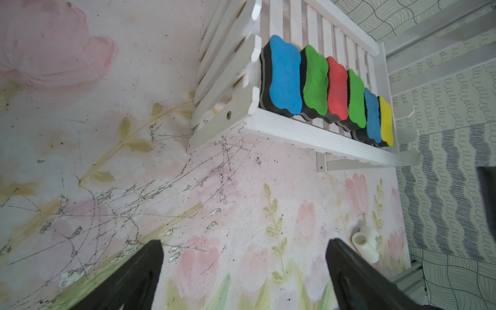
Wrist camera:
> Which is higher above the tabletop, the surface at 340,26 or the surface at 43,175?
the surface at 340,26
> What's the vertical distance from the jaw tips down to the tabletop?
16.8 cm
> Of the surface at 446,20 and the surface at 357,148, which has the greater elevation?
the surface at 446,20
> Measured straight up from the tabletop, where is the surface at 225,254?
0.0 cm
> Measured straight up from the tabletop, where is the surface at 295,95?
15.1 cm
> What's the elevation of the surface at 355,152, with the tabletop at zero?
14.3 cm
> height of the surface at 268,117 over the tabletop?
14.3 cm
